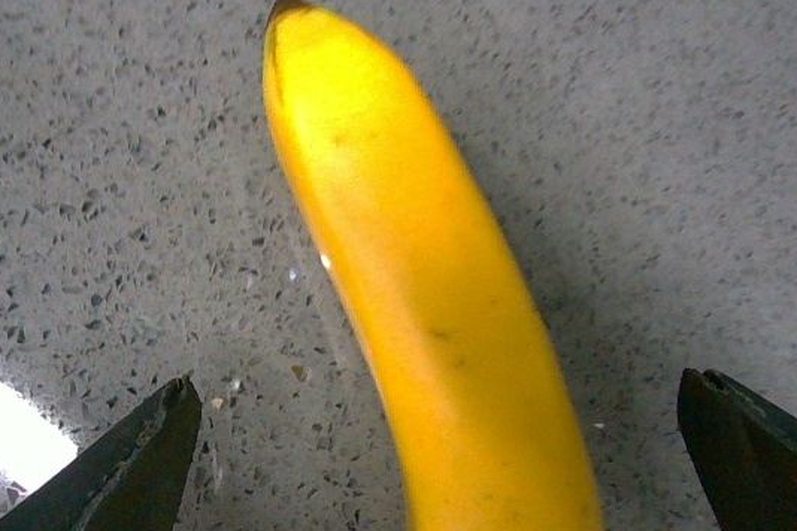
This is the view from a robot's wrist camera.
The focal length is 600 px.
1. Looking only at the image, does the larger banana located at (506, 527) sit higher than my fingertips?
No.
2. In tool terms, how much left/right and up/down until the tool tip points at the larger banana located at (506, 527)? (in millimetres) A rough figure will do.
14 mm right, 16 mm down.
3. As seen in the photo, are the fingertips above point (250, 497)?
Yes.
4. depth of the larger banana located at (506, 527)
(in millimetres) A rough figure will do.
~95 mm.
